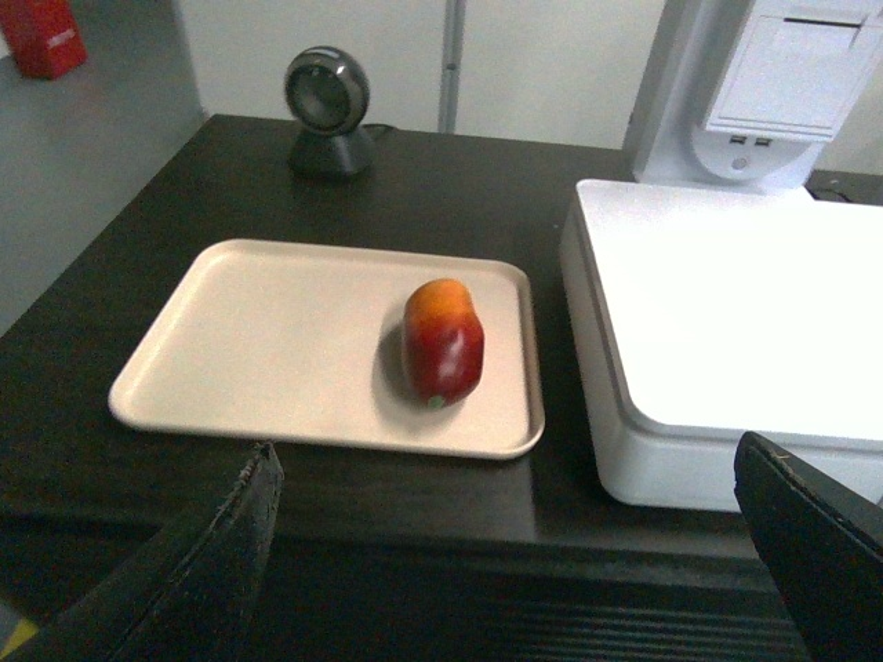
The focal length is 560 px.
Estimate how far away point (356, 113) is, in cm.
60.0
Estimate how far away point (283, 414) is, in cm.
38.5
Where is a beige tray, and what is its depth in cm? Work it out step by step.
Position in the image: (249, 345)
Edges: (148, 330), (537, 363)
Apparent span = sqrt((537 - 148)^2 + (363 - 330)^2) = 390 px
True span ≈ 29.8 cm
Depth = focal length * true span / apparent span = 560 * 29.8 / 390 = 42.8 cm
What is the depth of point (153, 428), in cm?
36.8
